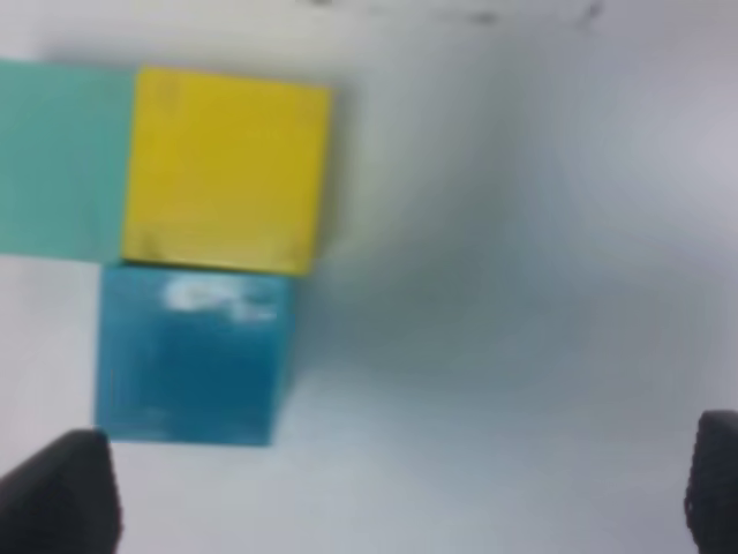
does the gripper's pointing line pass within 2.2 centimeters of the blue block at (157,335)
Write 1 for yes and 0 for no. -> 0
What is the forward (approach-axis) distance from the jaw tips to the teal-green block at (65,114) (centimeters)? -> About 5.0 centimeters
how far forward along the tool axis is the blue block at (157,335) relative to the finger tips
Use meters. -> About 0.034 meters
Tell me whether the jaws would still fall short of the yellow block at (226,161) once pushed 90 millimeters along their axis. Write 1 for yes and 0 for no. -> 0
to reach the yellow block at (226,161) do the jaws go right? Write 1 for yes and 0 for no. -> 0
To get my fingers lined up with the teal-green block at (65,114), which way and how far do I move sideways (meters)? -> 0.067 meters left
